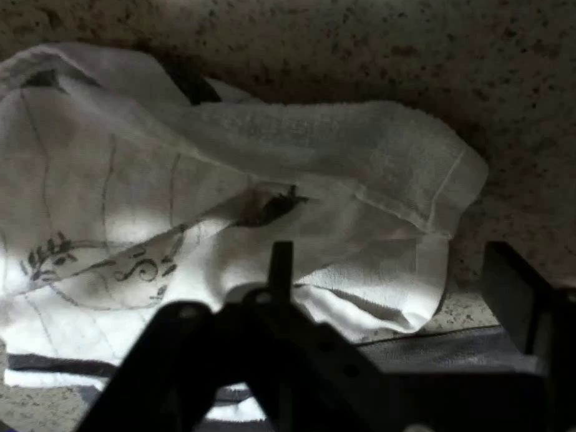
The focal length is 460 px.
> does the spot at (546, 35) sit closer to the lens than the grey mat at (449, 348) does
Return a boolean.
true
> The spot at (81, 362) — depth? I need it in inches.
It's 14.0 in away.
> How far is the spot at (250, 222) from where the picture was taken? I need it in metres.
I'd say 0.235 m.
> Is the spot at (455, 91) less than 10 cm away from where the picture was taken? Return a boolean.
false
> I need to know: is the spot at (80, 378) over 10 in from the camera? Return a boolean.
true
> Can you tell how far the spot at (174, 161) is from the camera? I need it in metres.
About 0.215 m.
